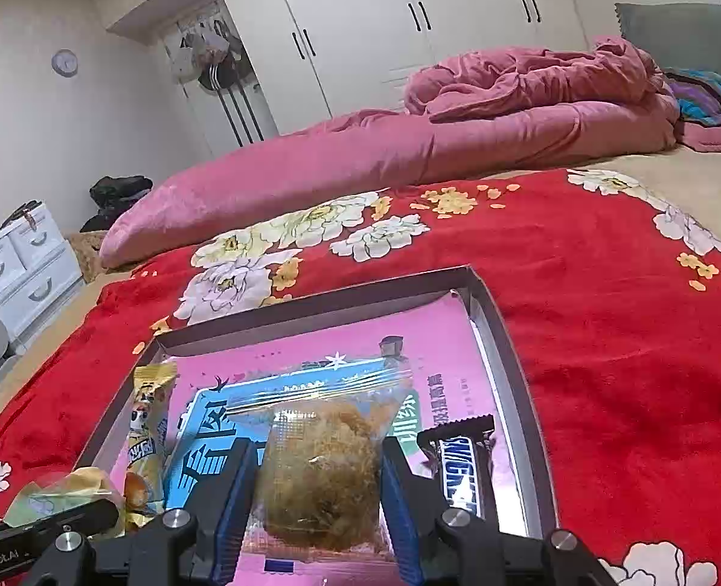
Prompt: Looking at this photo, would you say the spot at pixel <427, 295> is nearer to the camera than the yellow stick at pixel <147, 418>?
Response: no

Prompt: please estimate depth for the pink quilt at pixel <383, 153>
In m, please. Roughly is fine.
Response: 0.61 m

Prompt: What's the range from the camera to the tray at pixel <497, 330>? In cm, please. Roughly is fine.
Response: 22 cm

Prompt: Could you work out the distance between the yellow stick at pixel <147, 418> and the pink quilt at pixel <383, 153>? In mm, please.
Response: 549 mm

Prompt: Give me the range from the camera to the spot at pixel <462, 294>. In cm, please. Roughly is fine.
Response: 28 cm

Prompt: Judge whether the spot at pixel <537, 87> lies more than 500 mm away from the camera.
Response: yes

